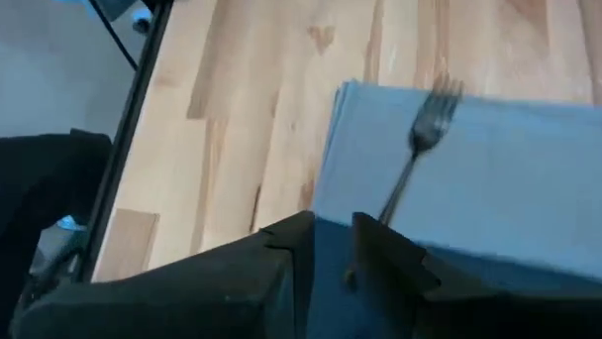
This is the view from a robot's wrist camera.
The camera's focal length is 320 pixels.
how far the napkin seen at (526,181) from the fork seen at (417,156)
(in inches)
Around 3.0 inches
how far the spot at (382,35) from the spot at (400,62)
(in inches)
Around 1.3 inches
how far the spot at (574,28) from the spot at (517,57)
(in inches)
Around 2.0 inches
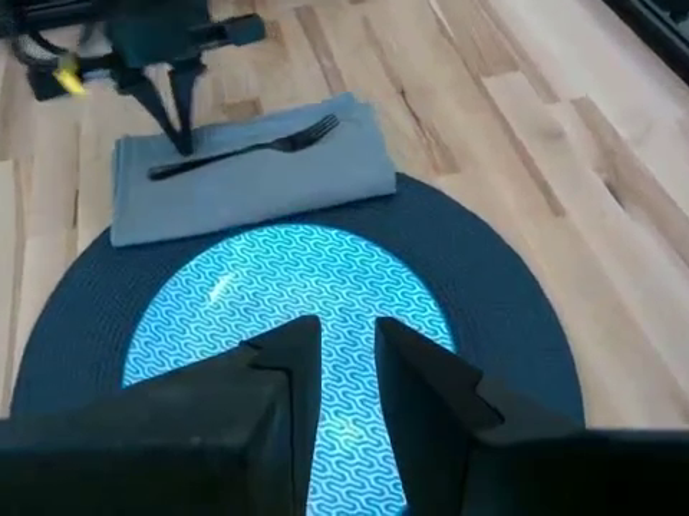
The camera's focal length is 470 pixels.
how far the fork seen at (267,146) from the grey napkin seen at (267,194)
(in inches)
Around 2.1 inches
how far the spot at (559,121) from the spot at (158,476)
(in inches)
Around 19.3 inches
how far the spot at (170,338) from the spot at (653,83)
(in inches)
Around 19.8 inches
